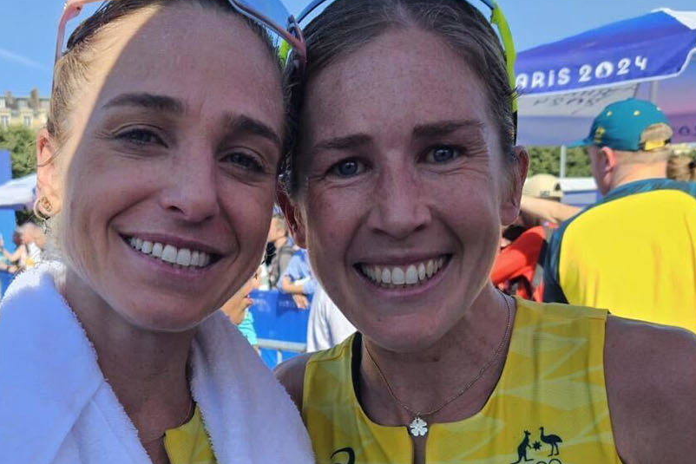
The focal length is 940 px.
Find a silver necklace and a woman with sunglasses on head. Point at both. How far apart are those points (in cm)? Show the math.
Silver necklace: pixel (419, 417), depth ~ 76.2 cm
Woman with sunglasses on head: pixel (491, 371), depth ~ 76.5 cm
Gap across the image ~ 6.9 cm
Depth gap = 76.5 - 76.2 = 0.3 cm
Total distance = sqrt(gap across the image**2 + depth gap**2) = sqrt(6.9**2 + 0.3**2) = 6.9 cm
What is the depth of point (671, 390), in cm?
70.2
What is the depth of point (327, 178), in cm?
74.6
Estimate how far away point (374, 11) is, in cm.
74.9
